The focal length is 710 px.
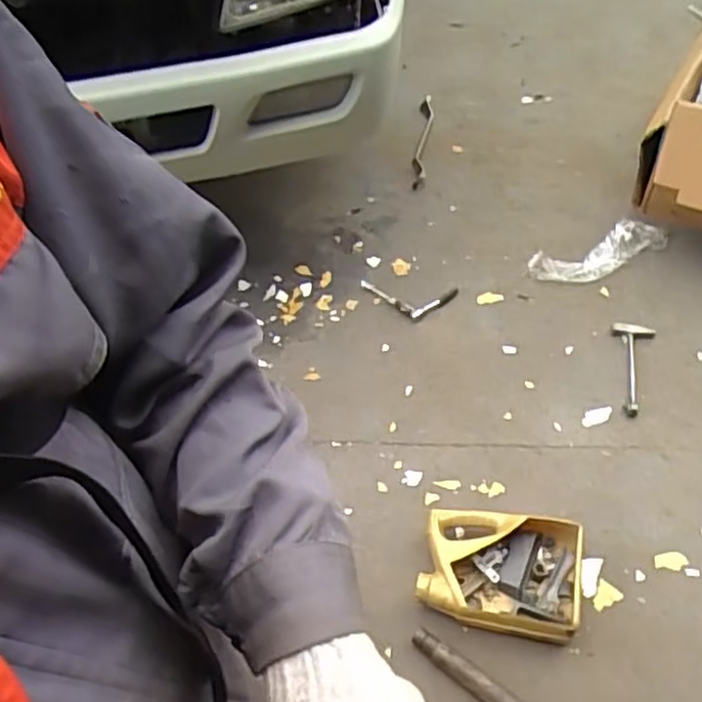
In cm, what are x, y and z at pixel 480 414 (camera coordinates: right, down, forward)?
(28.5, 14.1, 157.2)

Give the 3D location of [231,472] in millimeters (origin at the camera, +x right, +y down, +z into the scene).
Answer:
(-61, 62, 364)

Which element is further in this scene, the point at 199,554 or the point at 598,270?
the point at 598,270

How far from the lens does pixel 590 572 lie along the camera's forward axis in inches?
53.18

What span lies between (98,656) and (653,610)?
48.90 inches

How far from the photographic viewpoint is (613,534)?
1.388 m

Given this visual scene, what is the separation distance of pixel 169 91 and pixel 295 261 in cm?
58.1

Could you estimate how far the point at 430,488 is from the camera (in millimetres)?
1486

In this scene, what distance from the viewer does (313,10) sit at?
136.1 centimetres

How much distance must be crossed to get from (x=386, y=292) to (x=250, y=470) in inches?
56.68

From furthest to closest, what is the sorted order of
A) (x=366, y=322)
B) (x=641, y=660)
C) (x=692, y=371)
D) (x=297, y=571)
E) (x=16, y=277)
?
(x=366, y=322), (x=692, y=371), (x=641, y=660), (x=297, y=571), (x=16, y=277)

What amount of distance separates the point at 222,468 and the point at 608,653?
115.2cm

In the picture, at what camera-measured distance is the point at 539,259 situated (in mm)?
1817

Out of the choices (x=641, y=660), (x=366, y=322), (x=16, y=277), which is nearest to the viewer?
(x=16, y=277)

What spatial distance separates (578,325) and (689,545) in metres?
0.540

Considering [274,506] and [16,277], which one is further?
[274,506]

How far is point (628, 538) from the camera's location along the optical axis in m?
1.384

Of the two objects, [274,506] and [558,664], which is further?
[558,664]

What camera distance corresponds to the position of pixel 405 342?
1715 millimetres

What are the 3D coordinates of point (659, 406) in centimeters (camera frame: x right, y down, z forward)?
(66.5, 12.0, 154.0)

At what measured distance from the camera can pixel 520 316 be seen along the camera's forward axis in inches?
67.74

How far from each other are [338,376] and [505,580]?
0.574 metres

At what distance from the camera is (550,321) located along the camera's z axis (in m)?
1.691
